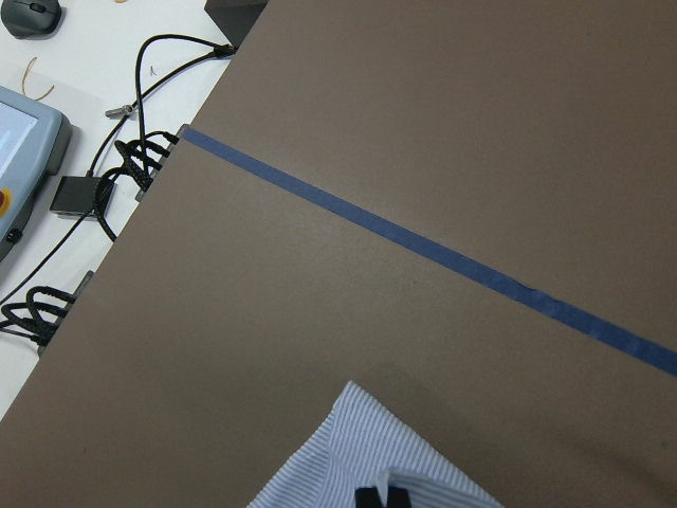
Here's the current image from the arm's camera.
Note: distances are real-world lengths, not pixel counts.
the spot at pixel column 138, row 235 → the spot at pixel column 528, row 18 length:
30cm.
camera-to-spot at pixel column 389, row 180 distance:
30cm.
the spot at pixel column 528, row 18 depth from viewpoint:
30cm.
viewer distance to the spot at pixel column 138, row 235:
36cm.
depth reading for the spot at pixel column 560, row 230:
25cm.
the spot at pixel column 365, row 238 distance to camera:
29cm.
